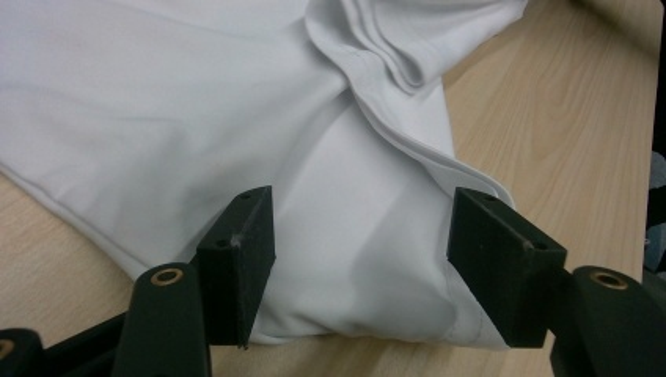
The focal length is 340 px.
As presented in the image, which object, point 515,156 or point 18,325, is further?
point 515,156

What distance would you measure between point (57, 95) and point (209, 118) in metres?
0.040

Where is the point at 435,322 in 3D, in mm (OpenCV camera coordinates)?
(28, 37, 94)

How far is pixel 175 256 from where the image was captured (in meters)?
0.086

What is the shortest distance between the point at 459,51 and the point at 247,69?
0.364 feet

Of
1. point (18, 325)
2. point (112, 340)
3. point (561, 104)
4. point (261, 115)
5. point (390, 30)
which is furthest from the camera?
point (561, 104)

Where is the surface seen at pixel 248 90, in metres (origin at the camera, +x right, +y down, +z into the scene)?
(-0.030, -0.035, 0.120)

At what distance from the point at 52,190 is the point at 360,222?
8.4 centimetres

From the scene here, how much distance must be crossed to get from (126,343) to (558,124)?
0.725 ft

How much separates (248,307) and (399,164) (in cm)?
7.7

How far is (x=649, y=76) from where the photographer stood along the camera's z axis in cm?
26.0

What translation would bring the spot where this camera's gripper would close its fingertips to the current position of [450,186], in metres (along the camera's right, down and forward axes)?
(0.034, -0.008, 0.015)

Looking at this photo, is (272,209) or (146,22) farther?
(146,22)

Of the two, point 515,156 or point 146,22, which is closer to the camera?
point 146,22

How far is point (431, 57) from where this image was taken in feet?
0.536

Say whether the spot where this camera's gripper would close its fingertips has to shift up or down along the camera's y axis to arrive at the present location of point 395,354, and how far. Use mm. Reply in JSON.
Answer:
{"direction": "down", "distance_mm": 44}

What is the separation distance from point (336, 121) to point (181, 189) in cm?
5.9

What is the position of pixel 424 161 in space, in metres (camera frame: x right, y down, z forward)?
(0.034, -0.010, 0.126)

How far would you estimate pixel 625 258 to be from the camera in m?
0.162

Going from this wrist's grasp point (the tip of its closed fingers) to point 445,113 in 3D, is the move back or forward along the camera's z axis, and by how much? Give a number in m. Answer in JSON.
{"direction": "forward", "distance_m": 0.046}

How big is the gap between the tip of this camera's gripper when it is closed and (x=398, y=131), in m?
0.036

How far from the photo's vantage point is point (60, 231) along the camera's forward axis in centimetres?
9.4

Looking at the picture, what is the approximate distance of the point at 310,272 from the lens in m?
0.092

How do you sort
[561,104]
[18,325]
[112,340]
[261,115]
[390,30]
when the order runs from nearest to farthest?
1. [112,340]
2. [18,325]
3. [261,115]
4. [390,30]
5. [561,104]

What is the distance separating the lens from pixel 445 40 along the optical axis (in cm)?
17.2

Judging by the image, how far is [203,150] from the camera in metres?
0.099

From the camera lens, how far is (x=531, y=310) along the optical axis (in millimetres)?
70
